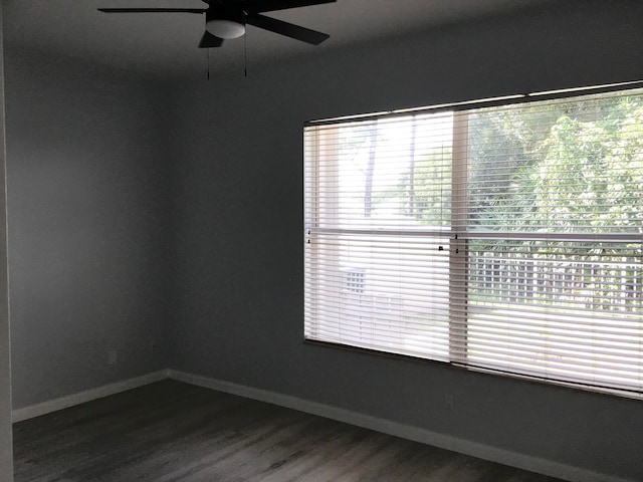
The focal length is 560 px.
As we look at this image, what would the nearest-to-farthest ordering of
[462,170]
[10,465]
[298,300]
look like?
[10,465]
[462,170]
[298,300]

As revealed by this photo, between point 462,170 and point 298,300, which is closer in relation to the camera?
point 462,170

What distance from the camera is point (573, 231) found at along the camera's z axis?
10.4ft

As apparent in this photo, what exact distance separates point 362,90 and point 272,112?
83 cm

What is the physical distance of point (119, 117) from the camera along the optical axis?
475 centimetres

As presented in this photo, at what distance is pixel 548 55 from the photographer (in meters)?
3.22

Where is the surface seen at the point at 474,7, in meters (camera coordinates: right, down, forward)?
(0.88, -1.34, 3.24)

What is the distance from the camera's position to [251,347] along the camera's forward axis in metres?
4.66

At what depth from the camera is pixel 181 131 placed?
16.6ft

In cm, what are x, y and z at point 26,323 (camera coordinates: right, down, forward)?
(-218, 61, 416)

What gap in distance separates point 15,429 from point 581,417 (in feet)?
12.2

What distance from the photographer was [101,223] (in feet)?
15.3

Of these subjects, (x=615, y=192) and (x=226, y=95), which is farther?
(x=226, y=95)

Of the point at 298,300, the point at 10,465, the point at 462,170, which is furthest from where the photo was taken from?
the point at 298,300

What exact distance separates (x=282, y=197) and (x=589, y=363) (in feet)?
7.94

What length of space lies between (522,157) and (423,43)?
3.32 ft

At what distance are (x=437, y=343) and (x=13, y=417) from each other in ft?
10.1

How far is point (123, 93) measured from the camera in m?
4.78

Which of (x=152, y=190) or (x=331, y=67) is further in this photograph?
(x=152, y=190)

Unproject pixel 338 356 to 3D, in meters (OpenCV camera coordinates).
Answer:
(0.12, 0.85, 4.15)

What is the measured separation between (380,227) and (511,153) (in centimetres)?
101

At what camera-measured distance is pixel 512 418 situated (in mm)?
3402

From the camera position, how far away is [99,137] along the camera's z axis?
15.1ft
